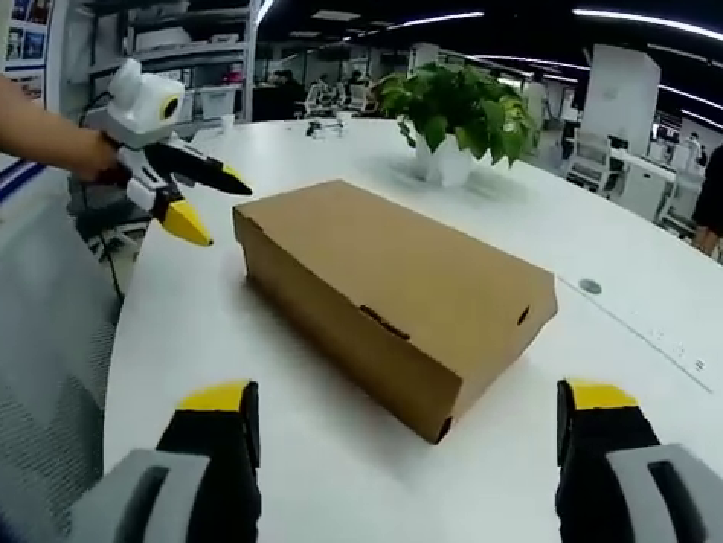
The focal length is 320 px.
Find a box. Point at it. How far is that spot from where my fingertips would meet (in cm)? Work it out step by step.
Where the fingertips would meet: at (433, 375), depth ≈ 12.8 cm
Box: at (421, 310), depth ≈ 20.6 cm
Ahead = object depth − fingertip depth = 20.6 − 12.8 = 7.8 cm
Right of the fingertips ≈ -0.2 cm
Down from the fingertips ≈ -1.3 cm
Distance = √(ahead² + right² + down²) = √(7.8² + (-0.2)² + (-1.3)²) = 7.9 cm
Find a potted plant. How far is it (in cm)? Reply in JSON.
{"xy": [464, 116], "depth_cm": 63.5}
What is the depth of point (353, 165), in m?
0.833
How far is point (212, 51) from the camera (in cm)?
158.5
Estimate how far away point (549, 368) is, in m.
0.278
